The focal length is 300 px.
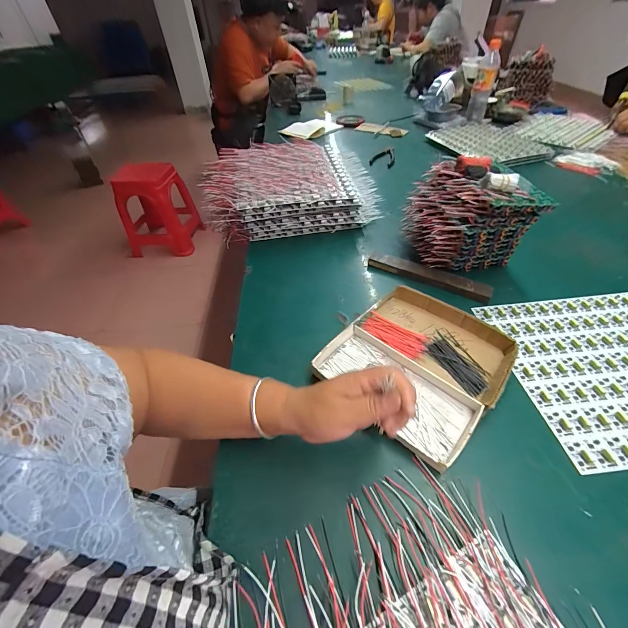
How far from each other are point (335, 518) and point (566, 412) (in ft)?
0.947

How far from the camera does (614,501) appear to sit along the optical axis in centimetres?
28.9

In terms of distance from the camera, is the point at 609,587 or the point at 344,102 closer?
the point at 609,587

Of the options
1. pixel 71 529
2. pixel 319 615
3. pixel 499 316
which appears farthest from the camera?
pixel 499 316

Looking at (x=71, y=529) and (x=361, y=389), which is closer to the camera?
(x=71, y=529)

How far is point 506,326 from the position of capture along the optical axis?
440 mm

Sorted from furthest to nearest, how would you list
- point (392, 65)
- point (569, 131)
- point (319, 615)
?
point (392, 65) > point (569, 131) > point (319, 615)

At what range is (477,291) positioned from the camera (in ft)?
1.576

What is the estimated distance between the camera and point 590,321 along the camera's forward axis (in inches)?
17.28

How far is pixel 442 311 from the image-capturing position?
44.5 cm

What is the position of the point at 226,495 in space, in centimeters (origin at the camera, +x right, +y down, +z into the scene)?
(-8.8, 18.2, 30.4)

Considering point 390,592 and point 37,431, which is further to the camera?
point 390,592

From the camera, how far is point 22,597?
125 mm

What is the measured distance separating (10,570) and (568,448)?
17.54 inches

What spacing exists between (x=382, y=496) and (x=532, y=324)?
1.086 ft

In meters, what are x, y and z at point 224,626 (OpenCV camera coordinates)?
(-0.062, 0.217, 0.210)

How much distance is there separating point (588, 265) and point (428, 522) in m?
0.559

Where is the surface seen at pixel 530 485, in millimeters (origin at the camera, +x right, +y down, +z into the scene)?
(217, 171, 303)

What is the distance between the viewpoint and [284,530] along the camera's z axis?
28.5 centimetres

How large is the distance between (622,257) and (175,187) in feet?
6.125

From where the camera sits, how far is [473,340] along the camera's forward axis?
418mm

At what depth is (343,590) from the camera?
250 mm

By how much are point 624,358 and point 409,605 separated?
400mm
